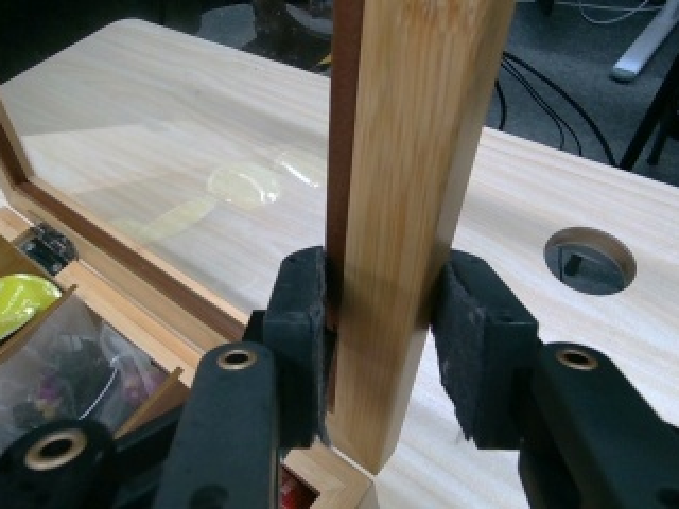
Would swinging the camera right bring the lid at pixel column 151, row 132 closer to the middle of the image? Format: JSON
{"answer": "no"}
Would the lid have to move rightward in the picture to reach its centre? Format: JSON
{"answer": "yes"}
